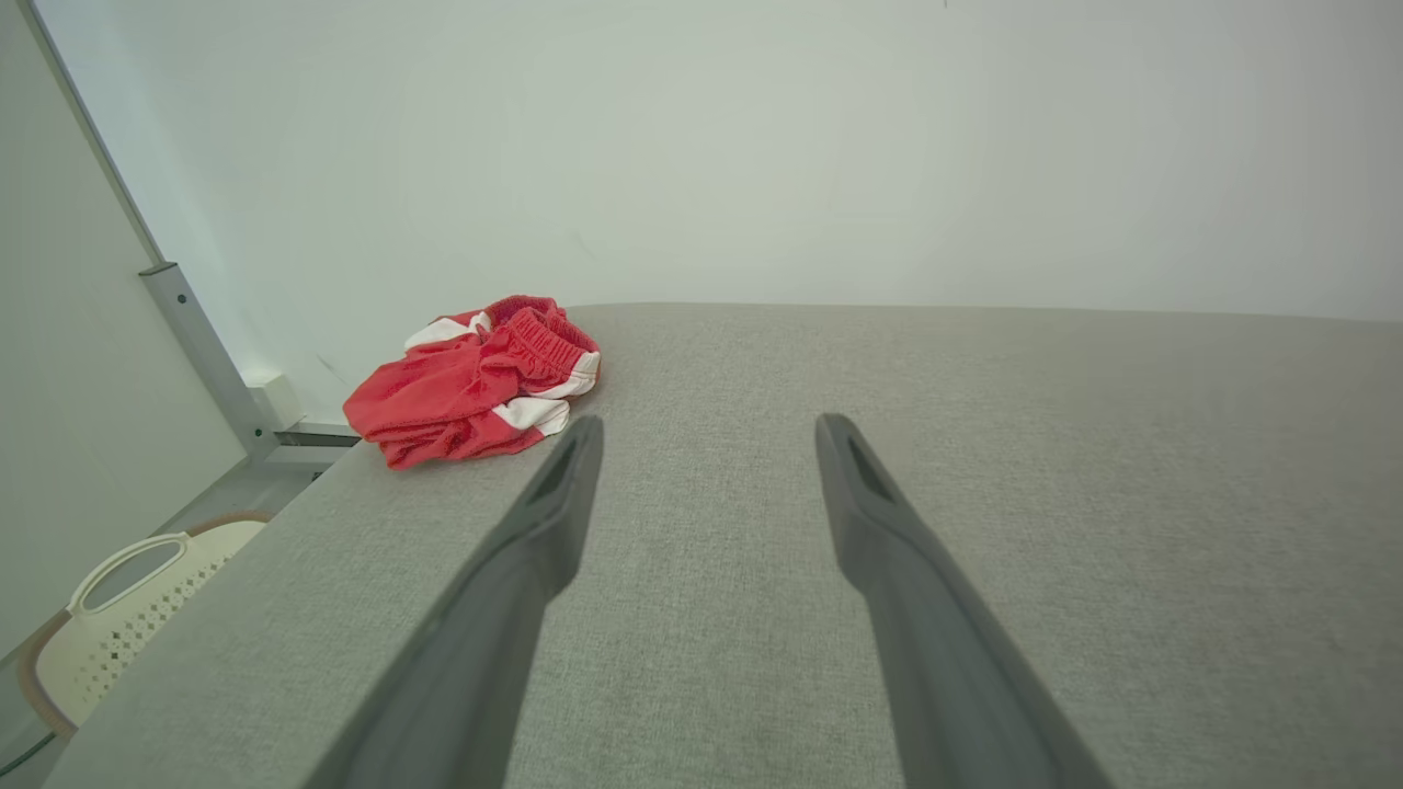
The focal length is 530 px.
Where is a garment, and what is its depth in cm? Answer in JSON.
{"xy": [460, 401], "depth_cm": 30.8}
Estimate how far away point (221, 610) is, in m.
0.251
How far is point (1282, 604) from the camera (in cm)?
19.5
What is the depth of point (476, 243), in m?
0.677
